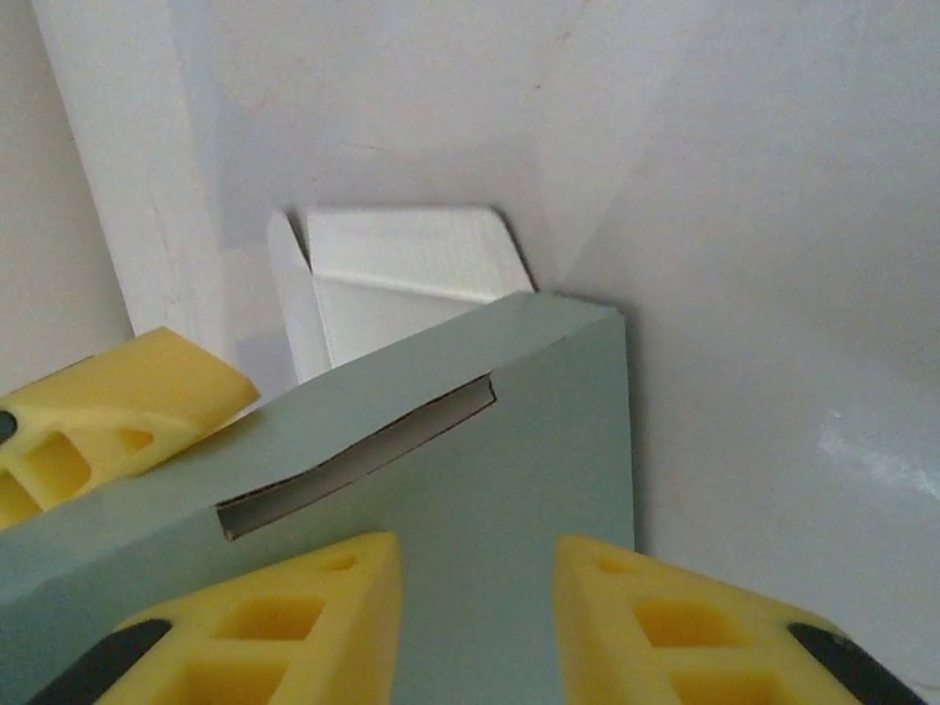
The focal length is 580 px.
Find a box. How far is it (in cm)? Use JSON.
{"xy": [475, 439], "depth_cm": 10.3}
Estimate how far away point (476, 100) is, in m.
0.148
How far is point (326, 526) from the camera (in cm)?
8.5
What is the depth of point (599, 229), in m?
0.133
